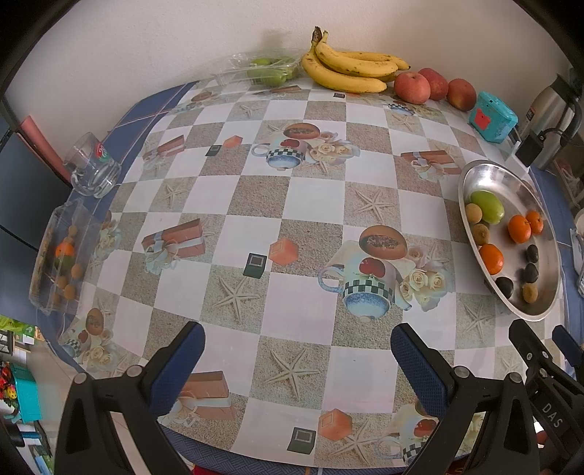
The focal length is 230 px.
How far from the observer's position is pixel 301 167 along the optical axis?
26.9 cm

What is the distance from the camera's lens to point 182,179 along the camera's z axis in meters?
0.283

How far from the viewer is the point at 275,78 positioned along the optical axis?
33.5cm

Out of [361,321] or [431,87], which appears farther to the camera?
[431,87]

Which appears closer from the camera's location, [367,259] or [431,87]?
[367,259]

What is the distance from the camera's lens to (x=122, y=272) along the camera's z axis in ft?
0.777

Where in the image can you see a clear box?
(60, 256)

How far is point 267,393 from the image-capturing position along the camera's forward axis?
178mm

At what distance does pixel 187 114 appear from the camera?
0.343m

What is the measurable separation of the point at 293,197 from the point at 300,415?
23.0 cm

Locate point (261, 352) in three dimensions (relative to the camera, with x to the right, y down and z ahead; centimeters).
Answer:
(-3.1, 8.8, 19.4)

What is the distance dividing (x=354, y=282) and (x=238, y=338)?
124mm

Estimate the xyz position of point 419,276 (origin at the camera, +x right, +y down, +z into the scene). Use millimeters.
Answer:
(128, 20, 206)

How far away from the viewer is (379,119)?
0.963ft

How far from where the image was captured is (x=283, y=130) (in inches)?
11.73

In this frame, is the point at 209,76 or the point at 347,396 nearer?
the point at 347,396

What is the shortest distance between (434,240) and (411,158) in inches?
4.98

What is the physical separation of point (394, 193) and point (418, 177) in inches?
2.06
